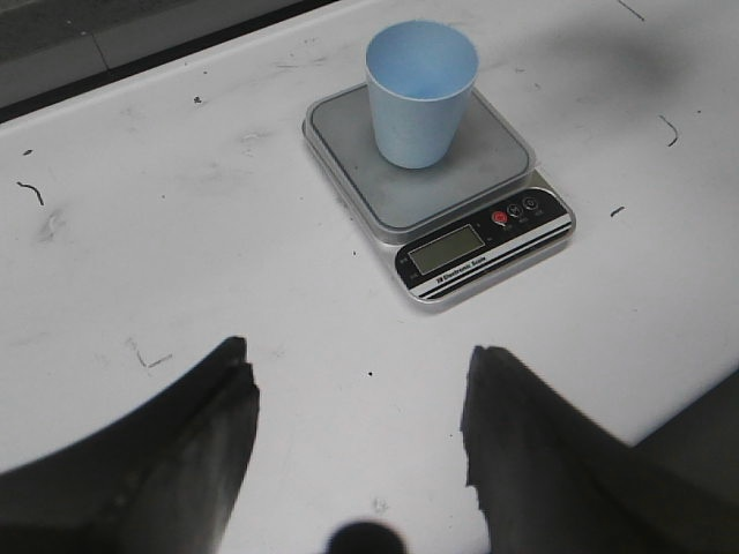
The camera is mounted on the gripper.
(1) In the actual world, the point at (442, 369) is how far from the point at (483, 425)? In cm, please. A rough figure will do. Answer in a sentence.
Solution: As the crow flies, the point at (442, 369) to the point at (483, 425) is 28 cm.
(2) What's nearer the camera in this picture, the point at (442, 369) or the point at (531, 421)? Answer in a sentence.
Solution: Between the point at (442, 369) and the point at (531, 421), the one more in the foreground is the point at (531, 421).
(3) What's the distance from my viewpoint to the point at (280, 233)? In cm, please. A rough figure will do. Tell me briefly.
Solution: The point at (280, 233) sits 44 cm from the camera.
